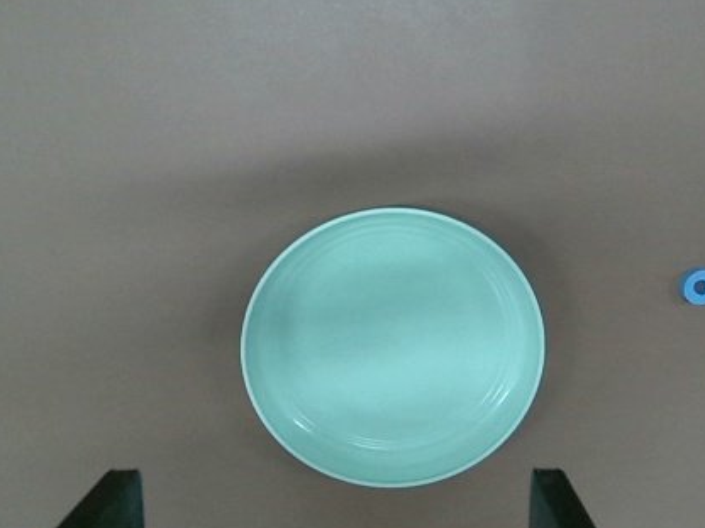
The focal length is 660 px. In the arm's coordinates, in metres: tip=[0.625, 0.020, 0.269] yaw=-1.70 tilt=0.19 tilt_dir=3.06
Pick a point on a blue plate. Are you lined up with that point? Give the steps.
Blue plate: at (395, 325)
Spot straight below the gripper: (358, 222)
Gap right in the picture ≈ 0.023 m
Gap up in the picture ≈ -0.076 m
Picture right, in the arm's axes = (cos(yaw), sin(yaw)) = (cos(-1.70), sin(-1.70)) = (-0.129, -0.992)
Picture up, in the arm's axes = (-sin(yaw), cos(yaw)) = (0.992, -0.129)
Move = gap right × picture right + gap up × picture up = 0.023 × (-0.129, -0.992) + (-0.076) × (0.992, -0.129) = (-0.078, -0.013) m
Target = tip + move = (0.625, 0.020) + (-0.078, -0.013) = (0.547, 0.007) m
Distance to move = √((-0.078)² + (-0.013)²) = 0.079 m
Lined up (within 0.02 m)? 0.079 ≥ 0.02, so no
